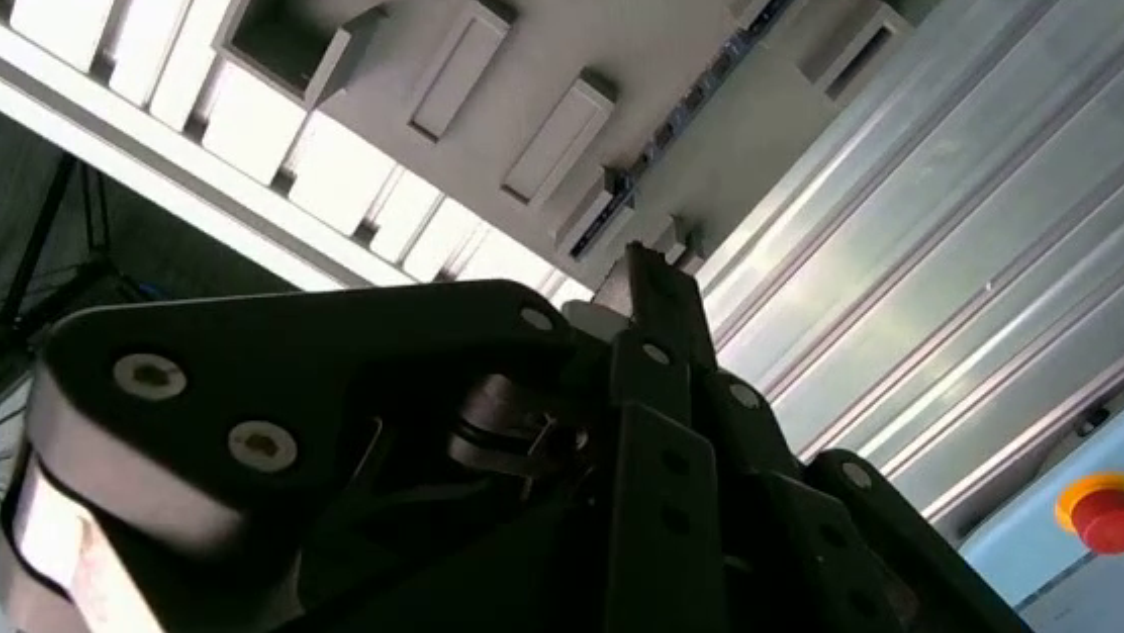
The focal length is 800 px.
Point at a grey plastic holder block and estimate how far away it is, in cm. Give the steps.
Pixel: (585, 108)
Endpoints: (518, 198), (604, 83)
Size in pixels = √((604 − 518)² + (198 − 83)²) = 144 px
Actual size ≈ 5.6 cm
Depth = focal length × actual size ÷ size in pixels = 800 × 5.6 ÷ 144 = 31.1 cm
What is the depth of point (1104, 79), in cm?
30.4
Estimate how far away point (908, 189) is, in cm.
33.0
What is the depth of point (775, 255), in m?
0.349
